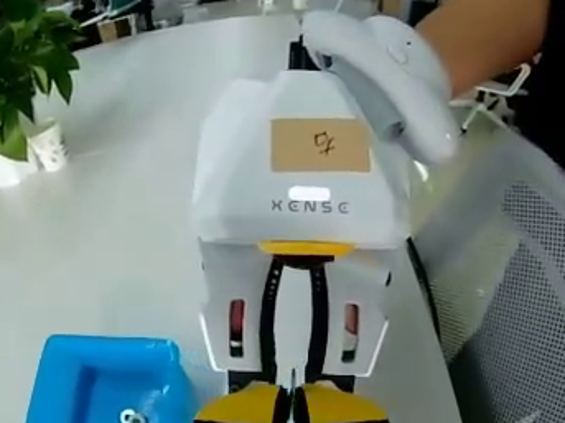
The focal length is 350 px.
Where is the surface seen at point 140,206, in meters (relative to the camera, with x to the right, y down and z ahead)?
(-0.183, -0.008, 0.425)

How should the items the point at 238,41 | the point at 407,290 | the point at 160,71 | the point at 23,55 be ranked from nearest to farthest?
the point at 407,290 < the point at 23,55 < the point at 160,71 < the point at 238,41

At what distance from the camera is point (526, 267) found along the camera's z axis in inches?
9.27

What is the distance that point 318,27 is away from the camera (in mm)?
97

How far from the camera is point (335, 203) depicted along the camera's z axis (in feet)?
0.279

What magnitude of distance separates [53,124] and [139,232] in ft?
0.956

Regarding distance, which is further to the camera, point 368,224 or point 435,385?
point 435,385

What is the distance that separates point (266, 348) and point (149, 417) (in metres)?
0.161

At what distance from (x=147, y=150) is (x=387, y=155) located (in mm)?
509

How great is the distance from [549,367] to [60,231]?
1.812ft

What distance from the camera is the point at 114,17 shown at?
1.301m

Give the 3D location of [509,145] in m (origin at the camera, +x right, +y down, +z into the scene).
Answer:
(0.194, -0.059, 0.250)

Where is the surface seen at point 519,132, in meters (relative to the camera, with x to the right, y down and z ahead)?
(0.204, -0.071, 0.245)

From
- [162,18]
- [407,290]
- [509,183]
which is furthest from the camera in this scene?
[162,18]

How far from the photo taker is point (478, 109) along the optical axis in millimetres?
1990

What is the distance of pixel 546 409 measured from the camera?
0.172 meters

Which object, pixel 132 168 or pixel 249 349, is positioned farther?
pixel 132 168

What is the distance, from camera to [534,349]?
0.674 ft

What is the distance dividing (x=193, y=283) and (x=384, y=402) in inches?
8.18

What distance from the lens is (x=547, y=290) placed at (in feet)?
0.690

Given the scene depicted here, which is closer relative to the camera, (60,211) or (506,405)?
(506,405)

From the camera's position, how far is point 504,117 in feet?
6.414
